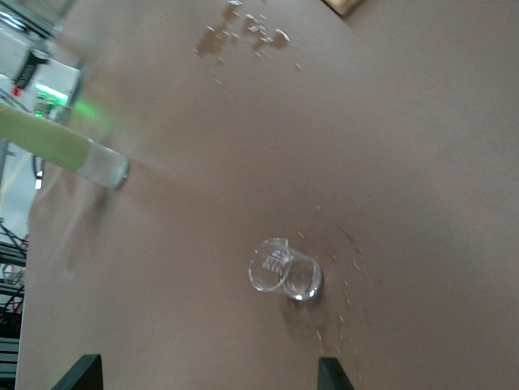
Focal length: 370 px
Quick one: depth of the cup near (x=280, y=269) in inches? Digits only.
15.6
Looking at the cup near (x=280, y=269), how wide is it in inches? Digits only.
1.9
